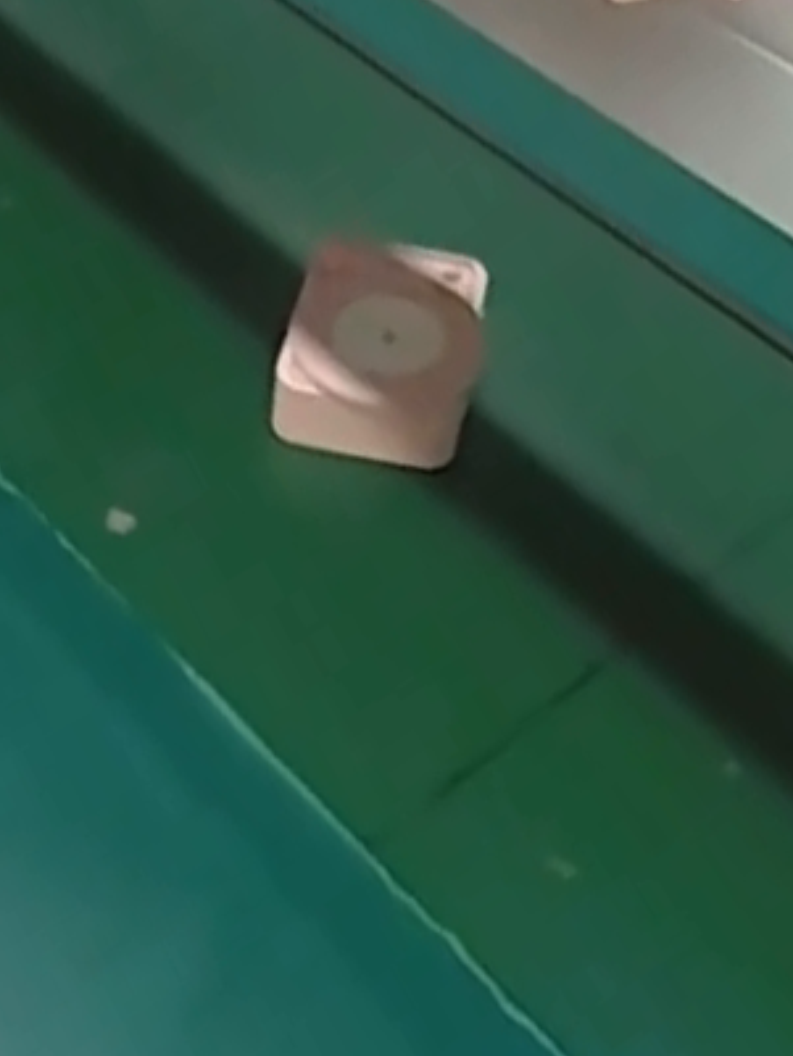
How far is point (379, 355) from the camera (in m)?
0.868
